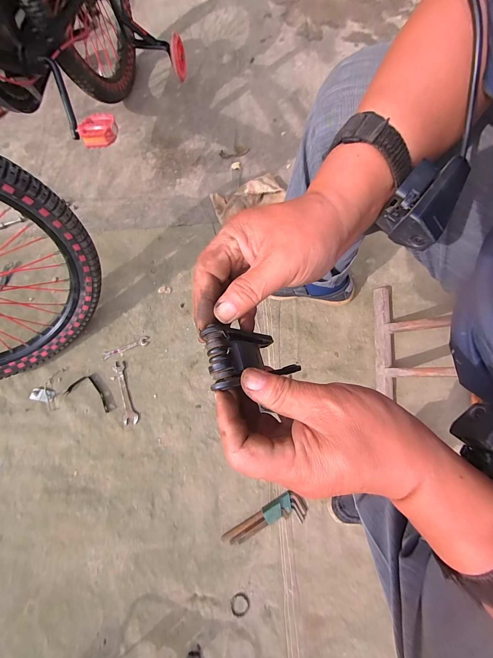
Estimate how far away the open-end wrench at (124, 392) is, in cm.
66.2
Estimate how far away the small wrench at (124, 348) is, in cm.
68.8
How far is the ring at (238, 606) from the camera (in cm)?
54.8
